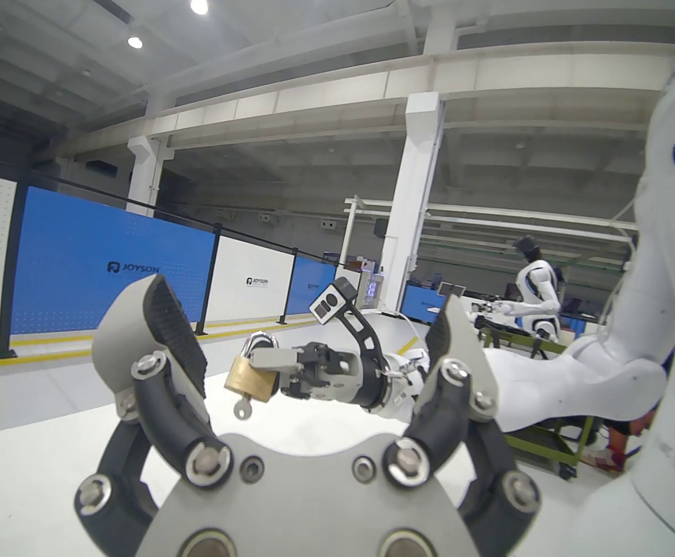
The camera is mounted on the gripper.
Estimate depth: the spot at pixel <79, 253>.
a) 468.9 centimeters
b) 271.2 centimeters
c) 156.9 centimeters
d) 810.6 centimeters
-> c) 156.9 centimeters
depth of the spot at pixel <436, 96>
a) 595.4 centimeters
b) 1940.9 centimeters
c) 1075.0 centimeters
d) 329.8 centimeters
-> a) 595.4 centimeters
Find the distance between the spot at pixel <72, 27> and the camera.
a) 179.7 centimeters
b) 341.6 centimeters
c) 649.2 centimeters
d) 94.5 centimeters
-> c) 649.2 centimeters
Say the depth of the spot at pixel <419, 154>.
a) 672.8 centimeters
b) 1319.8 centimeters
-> a) 672.8 centimeters
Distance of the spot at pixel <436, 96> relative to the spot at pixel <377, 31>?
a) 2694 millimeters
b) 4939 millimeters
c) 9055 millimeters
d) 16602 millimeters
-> a) 2694 millimeters
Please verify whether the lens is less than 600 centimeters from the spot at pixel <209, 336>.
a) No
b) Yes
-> b) Yes
